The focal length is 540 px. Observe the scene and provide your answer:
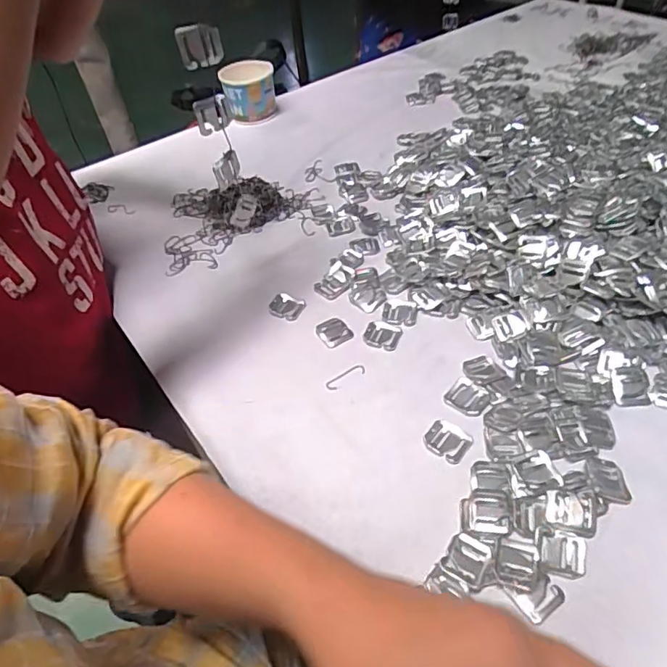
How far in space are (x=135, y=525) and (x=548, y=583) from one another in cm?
27.5

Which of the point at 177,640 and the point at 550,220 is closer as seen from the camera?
the point at 177,640

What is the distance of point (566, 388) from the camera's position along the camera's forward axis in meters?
0.47

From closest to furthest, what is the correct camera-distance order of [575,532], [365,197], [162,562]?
[162,562] < [575,532] < [365,197]

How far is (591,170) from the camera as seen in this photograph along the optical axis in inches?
23.99

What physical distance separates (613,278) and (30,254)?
54.3 centimetres

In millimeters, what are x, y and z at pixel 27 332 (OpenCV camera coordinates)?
(-273, -1, 478)

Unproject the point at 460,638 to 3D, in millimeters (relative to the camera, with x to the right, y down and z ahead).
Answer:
(45, 108, 191)

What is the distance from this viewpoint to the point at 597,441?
0.44m

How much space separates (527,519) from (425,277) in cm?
27.6

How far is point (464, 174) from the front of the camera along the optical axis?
0.69 meters

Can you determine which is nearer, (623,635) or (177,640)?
(623,635)

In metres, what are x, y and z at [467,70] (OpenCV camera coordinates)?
(0.238, -0.468, 0.956)

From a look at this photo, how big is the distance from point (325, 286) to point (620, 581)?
385 millimetres

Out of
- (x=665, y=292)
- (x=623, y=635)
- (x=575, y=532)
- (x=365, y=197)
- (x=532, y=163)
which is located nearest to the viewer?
(x=623, y=635)

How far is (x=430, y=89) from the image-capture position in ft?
3.07

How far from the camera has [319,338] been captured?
554mm

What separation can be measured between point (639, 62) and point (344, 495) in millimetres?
938

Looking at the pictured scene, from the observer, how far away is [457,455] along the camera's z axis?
44.4 centimetres

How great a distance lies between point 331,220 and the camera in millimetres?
693

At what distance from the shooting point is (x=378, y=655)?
7.61 inches

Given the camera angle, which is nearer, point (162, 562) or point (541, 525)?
point (162, 562)

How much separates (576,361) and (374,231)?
0.29m
